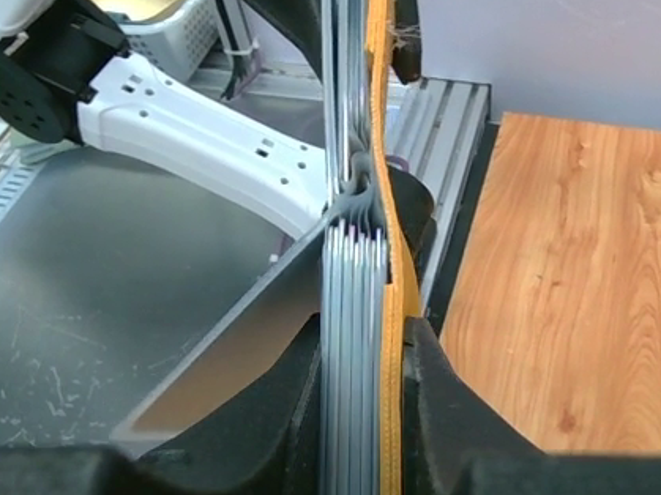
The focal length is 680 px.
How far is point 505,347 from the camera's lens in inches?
22.00

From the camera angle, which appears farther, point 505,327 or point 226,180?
point 505,327

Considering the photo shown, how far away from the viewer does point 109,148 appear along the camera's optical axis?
20.09 inches

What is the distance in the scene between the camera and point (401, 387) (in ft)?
0.350

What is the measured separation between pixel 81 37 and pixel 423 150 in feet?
1.164

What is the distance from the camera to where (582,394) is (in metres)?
0.521

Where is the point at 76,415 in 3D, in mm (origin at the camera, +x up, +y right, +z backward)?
(-139, -208, -585)

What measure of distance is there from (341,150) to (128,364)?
0.528 m

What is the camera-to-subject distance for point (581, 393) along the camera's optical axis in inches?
20.56

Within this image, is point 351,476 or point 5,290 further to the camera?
point 5,290

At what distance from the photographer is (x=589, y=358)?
21.21 inches

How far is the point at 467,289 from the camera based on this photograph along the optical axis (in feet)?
1.970

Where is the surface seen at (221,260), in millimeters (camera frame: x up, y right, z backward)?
(-13, -102, -664)

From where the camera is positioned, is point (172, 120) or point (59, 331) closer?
point (172, 120)

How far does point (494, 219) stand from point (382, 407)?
0.558 m

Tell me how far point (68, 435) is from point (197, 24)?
1.552 feet

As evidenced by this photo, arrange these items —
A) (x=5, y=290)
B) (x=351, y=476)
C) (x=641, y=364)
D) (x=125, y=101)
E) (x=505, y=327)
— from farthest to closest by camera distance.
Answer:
(x=5, y=290) → (x=505, y=327) → (x=641, y=364) → (x=125, y=101) → (x=351, y=476)

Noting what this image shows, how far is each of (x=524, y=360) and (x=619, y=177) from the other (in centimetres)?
23.1

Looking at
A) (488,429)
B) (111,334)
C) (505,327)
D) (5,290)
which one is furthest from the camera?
(5,290)

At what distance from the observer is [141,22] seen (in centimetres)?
75.6

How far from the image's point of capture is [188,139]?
0.484 metres

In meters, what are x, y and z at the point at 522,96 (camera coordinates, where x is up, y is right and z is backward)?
(0.173, 0.222, -0.759)
